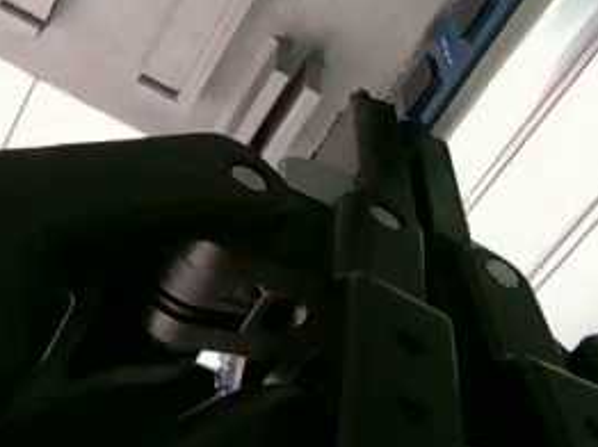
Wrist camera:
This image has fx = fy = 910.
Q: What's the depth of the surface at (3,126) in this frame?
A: 292 millimeters
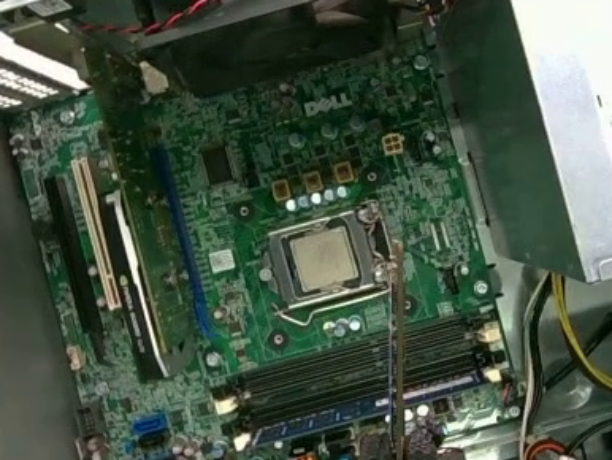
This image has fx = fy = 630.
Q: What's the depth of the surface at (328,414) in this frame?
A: 346 millimeters
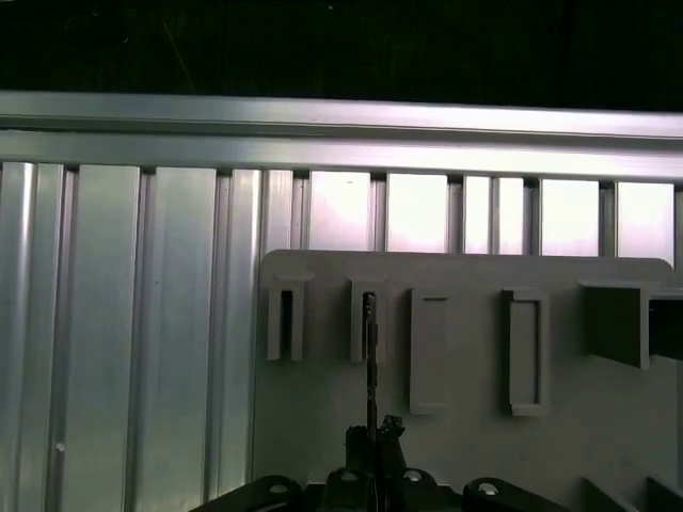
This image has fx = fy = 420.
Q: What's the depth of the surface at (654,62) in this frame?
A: 997 millimeters
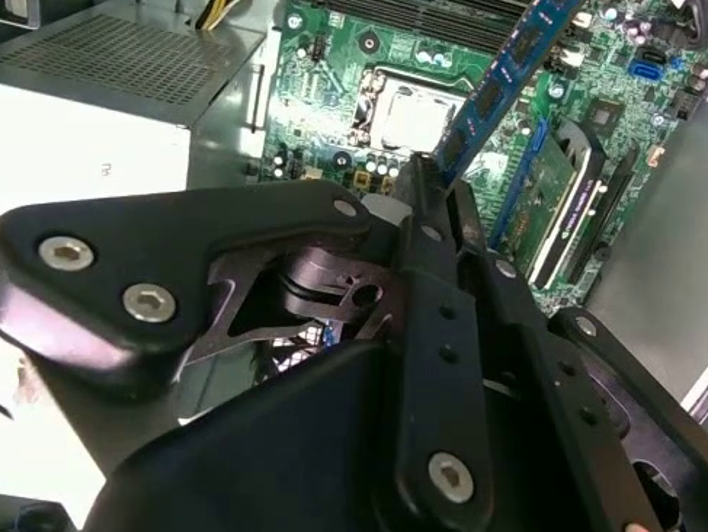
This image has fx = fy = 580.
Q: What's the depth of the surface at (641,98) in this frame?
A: 326 millimeters
